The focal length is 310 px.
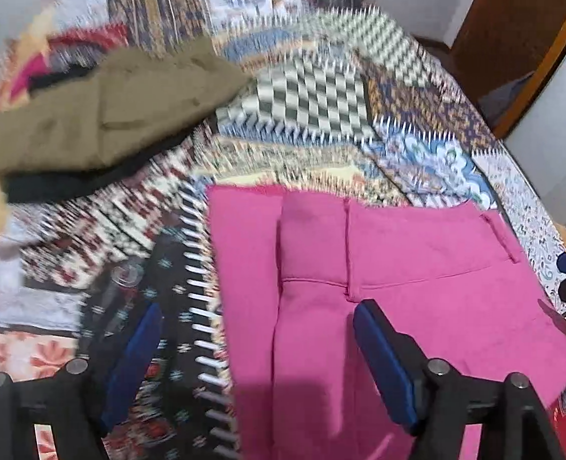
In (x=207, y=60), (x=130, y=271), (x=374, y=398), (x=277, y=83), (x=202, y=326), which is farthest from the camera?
(x=207, y=60)

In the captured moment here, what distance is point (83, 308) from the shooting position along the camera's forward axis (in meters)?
0.204

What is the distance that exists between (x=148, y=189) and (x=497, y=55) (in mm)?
2311

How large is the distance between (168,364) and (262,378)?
0.058 meters

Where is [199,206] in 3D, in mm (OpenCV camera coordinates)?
(-60, -17, 217)

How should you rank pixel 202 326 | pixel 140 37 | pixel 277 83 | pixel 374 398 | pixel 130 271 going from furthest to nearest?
pixel 140 37 > pixel 277 83 > pixel 130 271 > pixel 202 326 > pixel 374 398

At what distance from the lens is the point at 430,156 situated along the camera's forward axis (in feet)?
1.237

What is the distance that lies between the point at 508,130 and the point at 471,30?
1083 mm

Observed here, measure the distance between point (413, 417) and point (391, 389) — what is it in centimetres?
1.5

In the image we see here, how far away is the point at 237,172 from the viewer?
23.8 cm

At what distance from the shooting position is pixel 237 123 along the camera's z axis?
0.817 ft

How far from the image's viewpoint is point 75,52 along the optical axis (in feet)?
1.187

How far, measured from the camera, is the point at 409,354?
8.2 centimetres

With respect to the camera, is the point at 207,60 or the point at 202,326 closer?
the point at 202,326

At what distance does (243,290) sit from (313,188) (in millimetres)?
106

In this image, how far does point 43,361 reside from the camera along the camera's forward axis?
174mm

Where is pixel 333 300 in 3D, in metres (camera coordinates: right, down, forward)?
(0.024, 0.034, 0.143)

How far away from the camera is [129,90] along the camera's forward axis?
0.321 meters

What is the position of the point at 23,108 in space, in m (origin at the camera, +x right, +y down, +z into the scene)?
(-0.334, -0.159, 0.269)

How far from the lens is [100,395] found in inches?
2.28

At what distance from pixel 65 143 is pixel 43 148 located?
0.088 ft

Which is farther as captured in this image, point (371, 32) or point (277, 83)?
point (371, 32)

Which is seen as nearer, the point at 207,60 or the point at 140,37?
the point at 207,60
